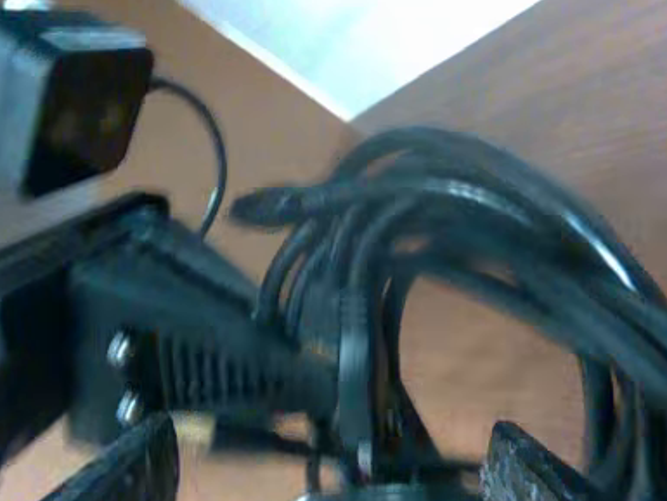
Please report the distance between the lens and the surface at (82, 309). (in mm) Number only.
158
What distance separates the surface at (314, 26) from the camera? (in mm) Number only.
806
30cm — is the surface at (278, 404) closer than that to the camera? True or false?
true
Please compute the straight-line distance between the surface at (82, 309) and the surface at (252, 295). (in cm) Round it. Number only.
5
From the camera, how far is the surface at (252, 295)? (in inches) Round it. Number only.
7
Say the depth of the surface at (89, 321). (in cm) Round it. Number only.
16
